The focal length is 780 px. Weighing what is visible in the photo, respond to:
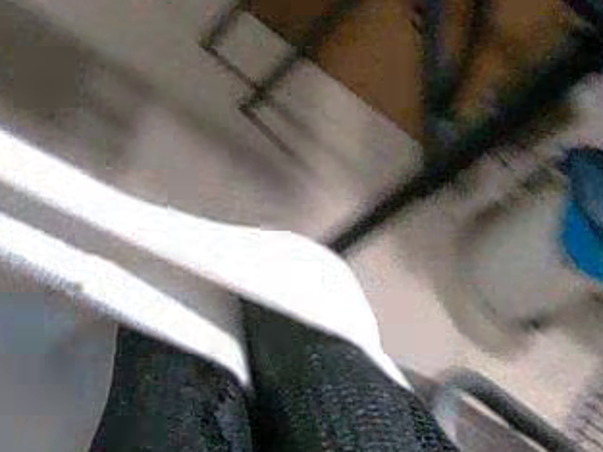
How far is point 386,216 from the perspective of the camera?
32.53 inches

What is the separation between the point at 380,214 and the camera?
2.714 feet

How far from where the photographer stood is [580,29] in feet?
2.239

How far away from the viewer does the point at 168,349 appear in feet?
0.227

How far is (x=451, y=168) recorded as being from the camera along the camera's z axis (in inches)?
30.73

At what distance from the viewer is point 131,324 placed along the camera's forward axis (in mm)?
71

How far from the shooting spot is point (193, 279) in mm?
77
